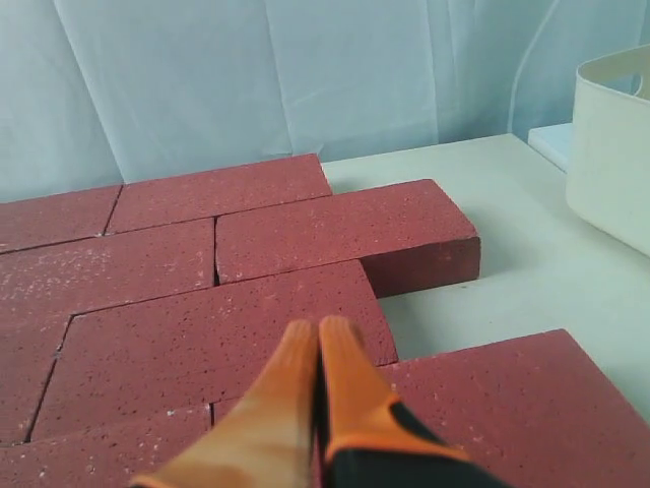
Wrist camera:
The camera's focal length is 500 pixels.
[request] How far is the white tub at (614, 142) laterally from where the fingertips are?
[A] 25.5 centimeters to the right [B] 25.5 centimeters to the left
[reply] A
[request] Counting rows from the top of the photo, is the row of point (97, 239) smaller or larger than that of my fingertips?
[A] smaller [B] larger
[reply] A
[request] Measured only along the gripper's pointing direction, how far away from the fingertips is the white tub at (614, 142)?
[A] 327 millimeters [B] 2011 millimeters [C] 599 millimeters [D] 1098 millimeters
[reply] A
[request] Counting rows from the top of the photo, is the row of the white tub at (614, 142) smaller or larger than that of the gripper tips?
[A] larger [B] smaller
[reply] B
